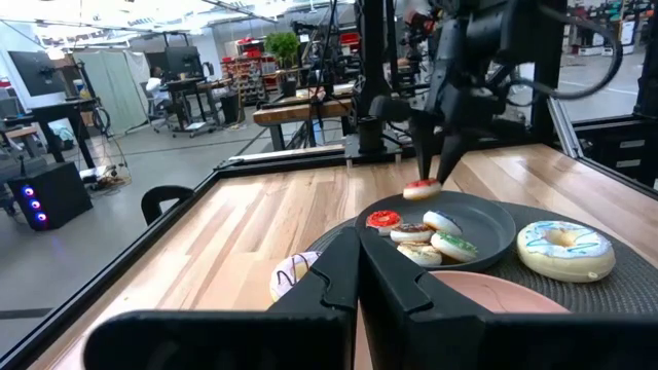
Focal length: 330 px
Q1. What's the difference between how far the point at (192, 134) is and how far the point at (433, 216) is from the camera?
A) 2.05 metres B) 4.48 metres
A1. B

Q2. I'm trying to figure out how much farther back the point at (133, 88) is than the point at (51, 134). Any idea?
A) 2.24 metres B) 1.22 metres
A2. B

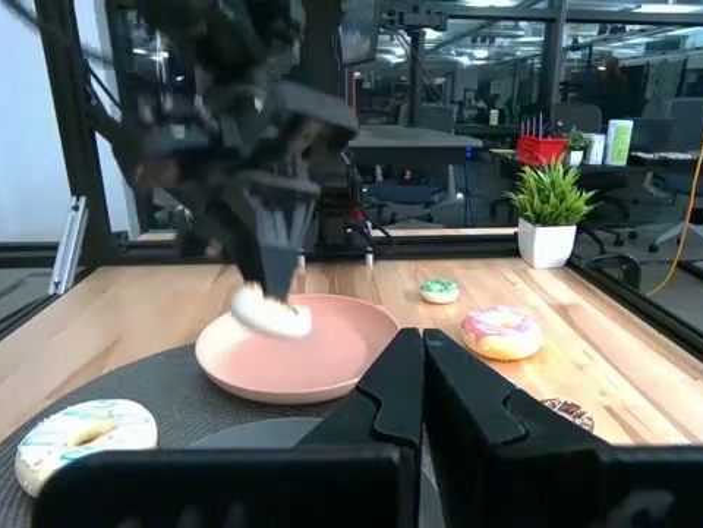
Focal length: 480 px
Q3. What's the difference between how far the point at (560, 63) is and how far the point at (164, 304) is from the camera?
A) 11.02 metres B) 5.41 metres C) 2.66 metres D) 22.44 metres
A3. C

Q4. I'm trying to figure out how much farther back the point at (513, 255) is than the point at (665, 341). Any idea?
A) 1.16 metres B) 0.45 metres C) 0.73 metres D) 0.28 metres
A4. D

